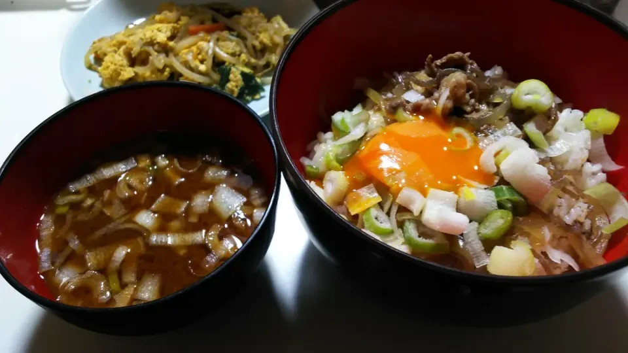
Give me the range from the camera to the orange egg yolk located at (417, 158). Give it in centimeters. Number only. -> 26.8
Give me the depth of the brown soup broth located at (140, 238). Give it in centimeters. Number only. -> 28.1
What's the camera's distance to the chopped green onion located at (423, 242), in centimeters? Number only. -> 25.2
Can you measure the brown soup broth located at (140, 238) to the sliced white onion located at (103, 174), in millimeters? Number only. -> 37
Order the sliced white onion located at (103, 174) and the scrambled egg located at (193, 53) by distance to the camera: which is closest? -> sliced white onion
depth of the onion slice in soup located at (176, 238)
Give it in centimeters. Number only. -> 27.9
